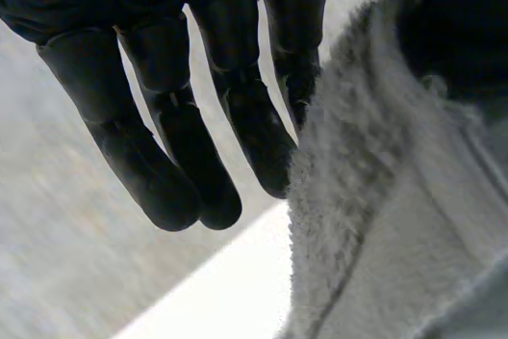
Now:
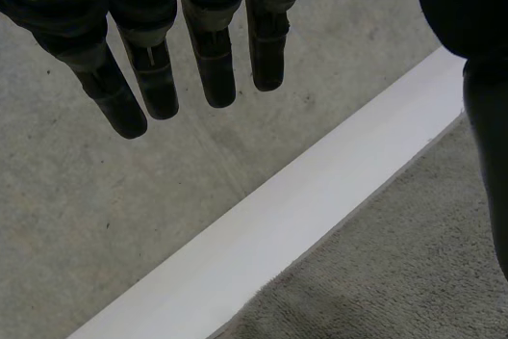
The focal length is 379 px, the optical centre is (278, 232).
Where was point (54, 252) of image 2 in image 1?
[119, 233]
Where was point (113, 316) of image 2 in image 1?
[183, 304]
